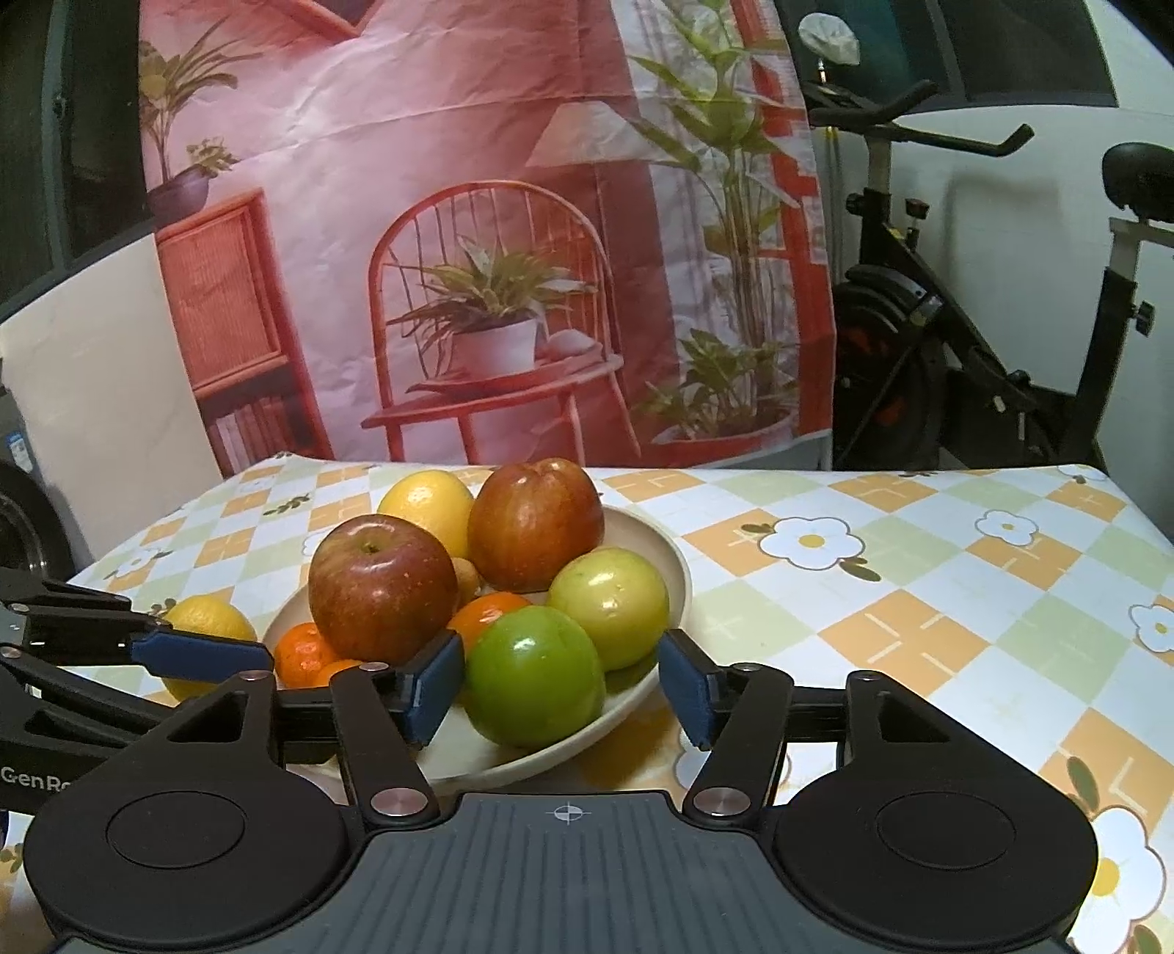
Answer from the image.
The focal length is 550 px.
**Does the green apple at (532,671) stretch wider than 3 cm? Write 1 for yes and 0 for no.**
1

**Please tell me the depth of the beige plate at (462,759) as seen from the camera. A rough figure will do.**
18 cm

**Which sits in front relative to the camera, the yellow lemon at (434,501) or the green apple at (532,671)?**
The green apple

